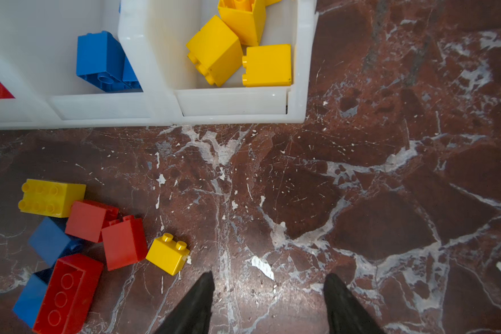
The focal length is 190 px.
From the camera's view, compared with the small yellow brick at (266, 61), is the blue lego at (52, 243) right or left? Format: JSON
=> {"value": "left"}
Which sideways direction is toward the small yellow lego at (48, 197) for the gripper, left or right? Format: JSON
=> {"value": "left"}
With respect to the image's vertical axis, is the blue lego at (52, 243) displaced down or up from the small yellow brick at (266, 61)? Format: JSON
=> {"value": "down"}
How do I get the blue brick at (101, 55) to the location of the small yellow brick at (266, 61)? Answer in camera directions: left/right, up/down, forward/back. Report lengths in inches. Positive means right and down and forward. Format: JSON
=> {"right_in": 6.2, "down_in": 0.6, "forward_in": -0.7}
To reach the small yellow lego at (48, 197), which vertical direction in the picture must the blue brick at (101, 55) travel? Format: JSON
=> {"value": "down"}
